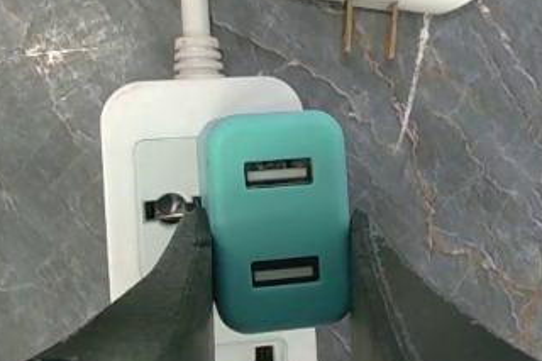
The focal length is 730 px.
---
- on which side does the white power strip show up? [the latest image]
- left
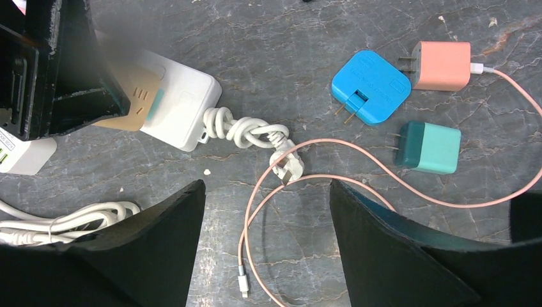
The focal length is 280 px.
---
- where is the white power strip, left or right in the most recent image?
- left
